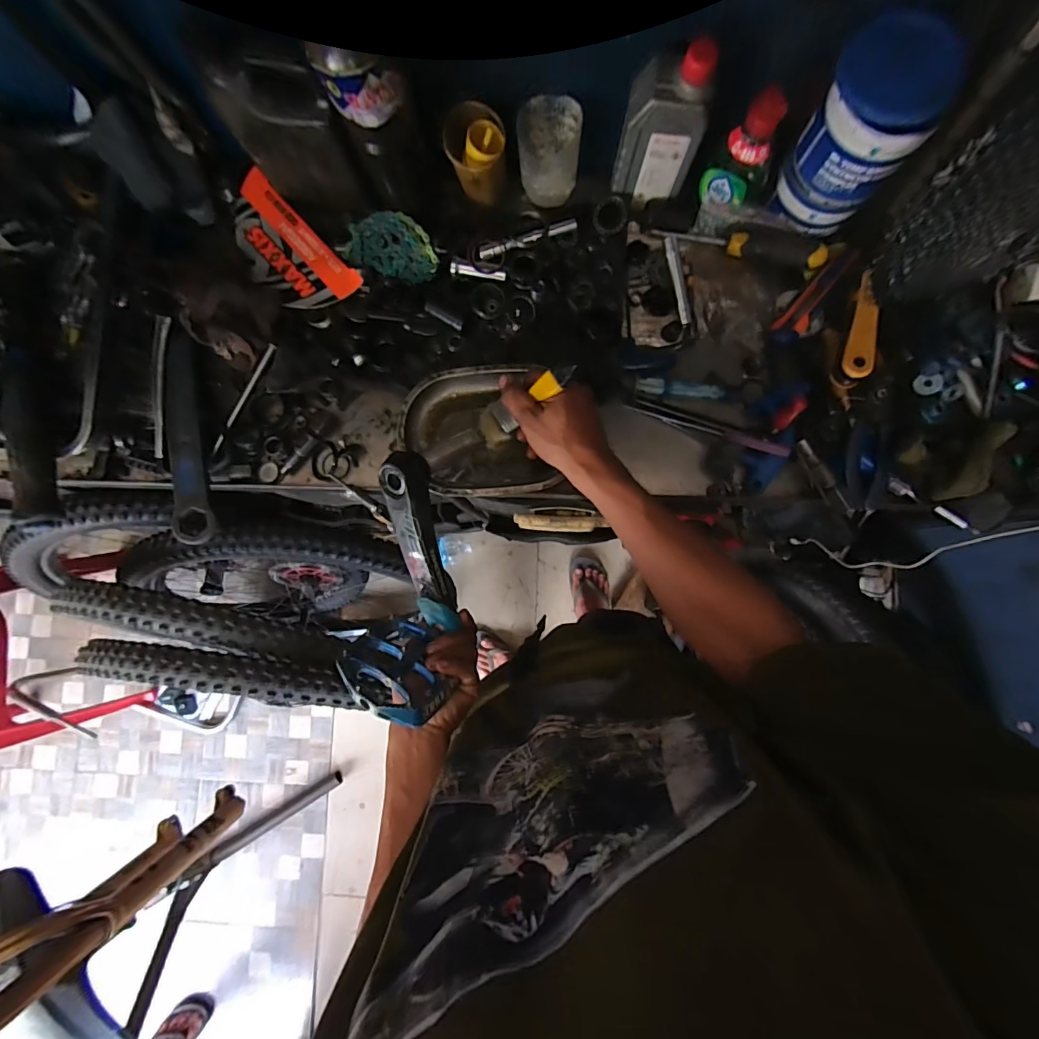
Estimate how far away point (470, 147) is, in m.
0.501
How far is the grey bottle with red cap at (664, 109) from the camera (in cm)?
49.8
